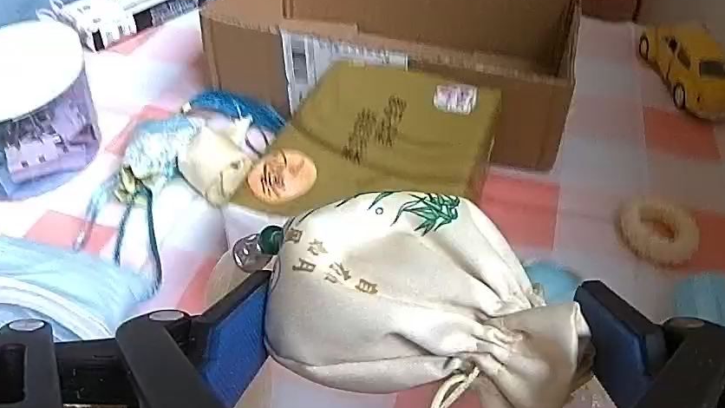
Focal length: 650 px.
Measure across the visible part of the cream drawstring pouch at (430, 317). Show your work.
Real span: about 4.2 cm
Edge pixels: (387, 391), (488, 219)
Span in pixels = sqrt((488 - 387)^2 + (391 - 219)^2) = 199 px
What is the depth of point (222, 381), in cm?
10.2
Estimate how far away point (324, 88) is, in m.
0.328
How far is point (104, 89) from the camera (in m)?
0.427
